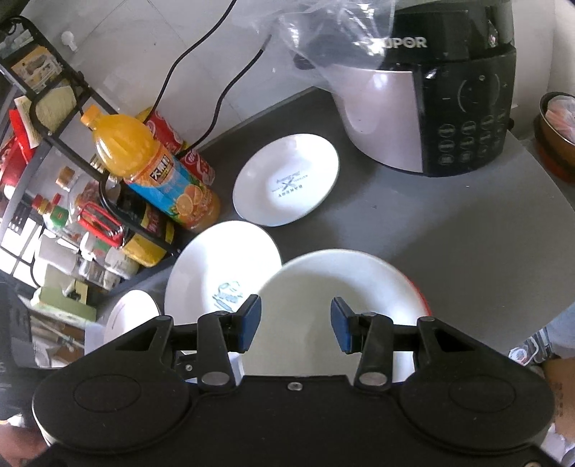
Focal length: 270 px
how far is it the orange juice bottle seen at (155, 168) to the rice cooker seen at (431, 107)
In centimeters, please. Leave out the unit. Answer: 34.6
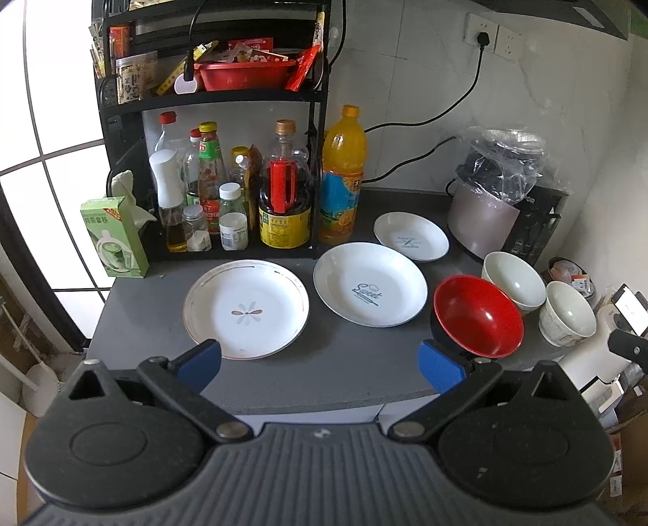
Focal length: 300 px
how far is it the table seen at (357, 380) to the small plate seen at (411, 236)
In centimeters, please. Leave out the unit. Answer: 38.8
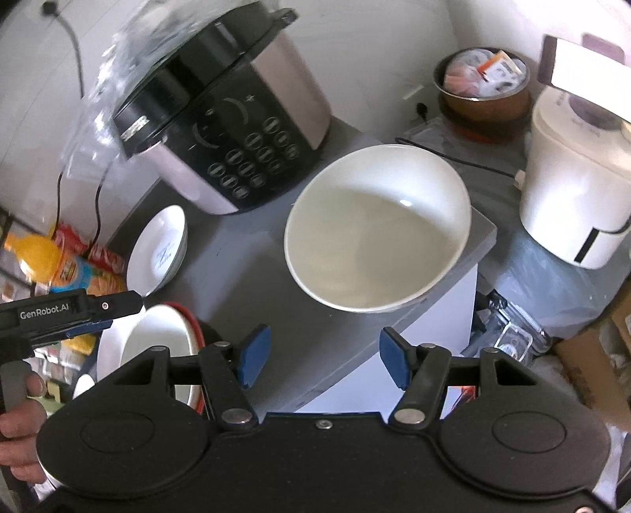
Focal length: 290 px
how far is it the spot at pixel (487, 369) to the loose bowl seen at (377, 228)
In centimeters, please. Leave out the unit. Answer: 22.2
